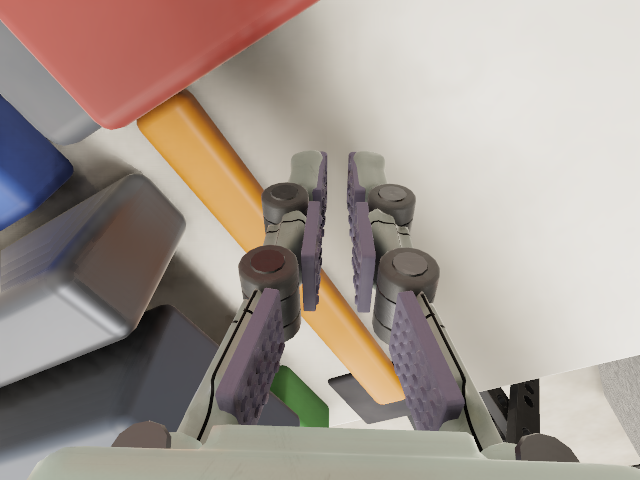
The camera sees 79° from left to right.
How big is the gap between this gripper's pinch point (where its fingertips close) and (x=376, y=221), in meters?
0.03

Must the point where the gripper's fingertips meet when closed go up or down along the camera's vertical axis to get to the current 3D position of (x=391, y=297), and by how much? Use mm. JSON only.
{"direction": "down", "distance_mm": 28}

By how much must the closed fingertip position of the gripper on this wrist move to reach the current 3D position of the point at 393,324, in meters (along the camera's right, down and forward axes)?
(0.012, 0.034, -0.043)

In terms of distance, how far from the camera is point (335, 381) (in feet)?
1.20

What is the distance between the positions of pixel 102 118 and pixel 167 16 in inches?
1.45

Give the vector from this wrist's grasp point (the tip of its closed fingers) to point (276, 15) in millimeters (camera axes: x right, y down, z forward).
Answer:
(-17, -42, -43)

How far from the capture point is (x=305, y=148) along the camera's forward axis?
0.735ft

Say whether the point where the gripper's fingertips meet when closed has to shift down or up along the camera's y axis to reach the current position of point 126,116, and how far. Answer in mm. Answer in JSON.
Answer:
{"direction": "up", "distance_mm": 23}

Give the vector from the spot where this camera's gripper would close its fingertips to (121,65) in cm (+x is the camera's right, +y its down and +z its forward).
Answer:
(-5.9, -3.3, -3.5)

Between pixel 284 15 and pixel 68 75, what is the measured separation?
2.42 inches

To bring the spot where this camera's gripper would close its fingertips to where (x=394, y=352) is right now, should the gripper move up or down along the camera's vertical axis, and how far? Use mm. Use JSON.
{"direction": "down", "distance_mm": 41}

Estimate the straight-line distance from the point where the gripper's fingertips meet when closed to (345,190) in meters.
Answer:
0.10

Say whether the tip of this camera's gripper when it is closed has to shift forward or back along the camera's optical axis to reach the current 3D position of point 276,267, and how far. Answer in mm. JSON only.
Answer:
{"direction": "back", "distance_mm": 45}

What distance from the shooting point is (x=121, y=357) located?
0.21m

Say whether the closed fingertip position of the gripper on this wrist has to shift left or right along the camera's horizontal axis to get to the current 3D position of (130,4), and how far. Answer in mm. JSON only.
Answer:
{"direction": "left", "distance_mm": 52}

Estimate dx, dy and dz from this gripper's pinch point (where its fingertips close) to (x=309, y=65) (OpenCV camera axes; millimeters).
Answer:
(-11, -74, 57)

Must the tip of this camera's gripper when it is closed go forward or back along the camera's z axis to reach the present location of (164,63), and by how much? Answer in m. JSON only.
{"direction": "back", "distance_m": 0.036}

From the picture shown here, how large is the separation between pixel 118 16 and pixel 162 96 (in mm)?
21

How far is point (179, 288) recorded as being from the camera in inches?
11.83

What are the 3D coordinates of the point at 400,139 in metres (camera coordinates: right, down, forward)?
(0.045, -0.056, 0.219)
